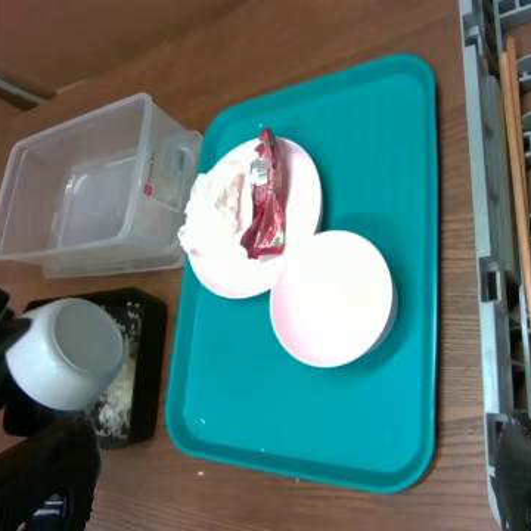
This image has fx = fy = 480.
I need the approach-axis distance from the fingertips to the wooden stick located at (x=514, y=130). (in centimetres) Format: JSON Answer: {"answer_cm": 32.6}
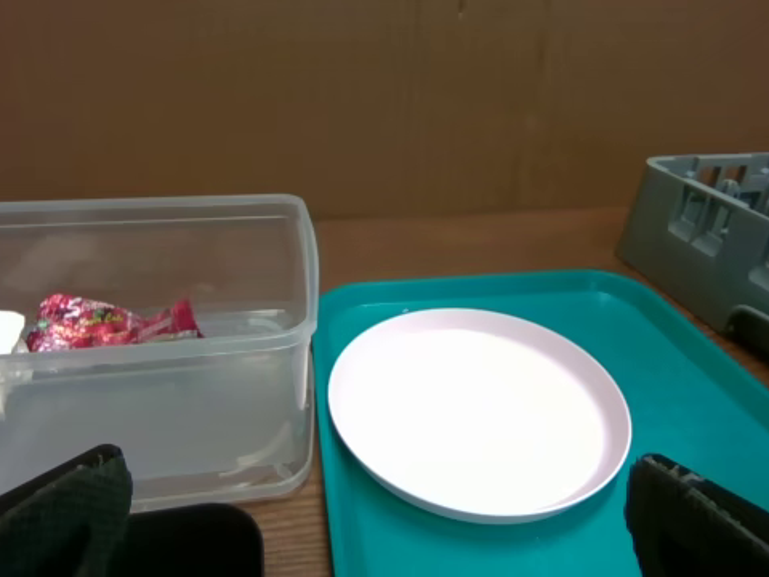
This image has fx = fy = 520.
I need the approach-axis distance from the fingertips to the plate located at (x=481, y=409). (in centimetres) Format: JSON Answer: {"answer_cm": 20.0}
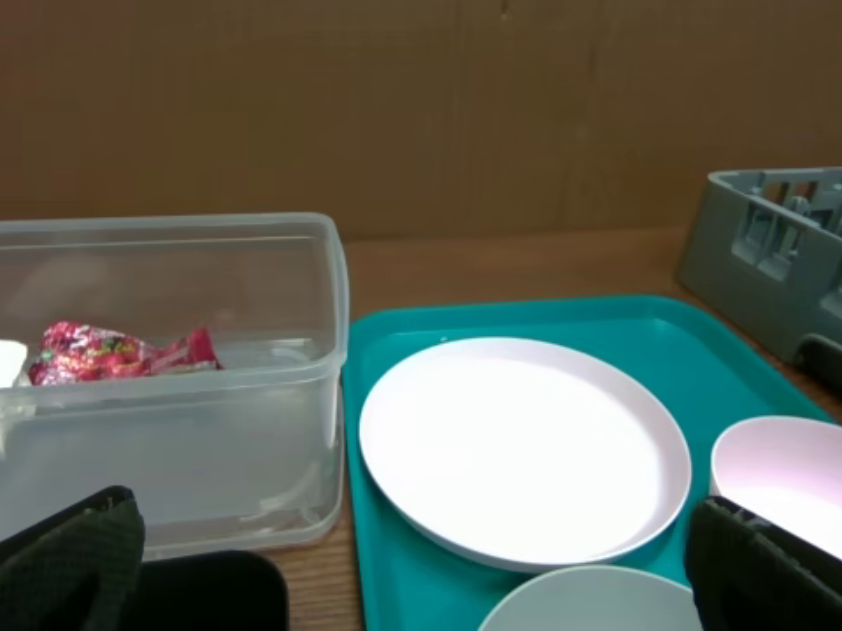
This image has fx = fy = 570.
I need the approach-axis distance from the fingertips to the plate located at (x=527, y=449). (in centimetres) Format: JSON Answer: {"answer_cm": 19.9}
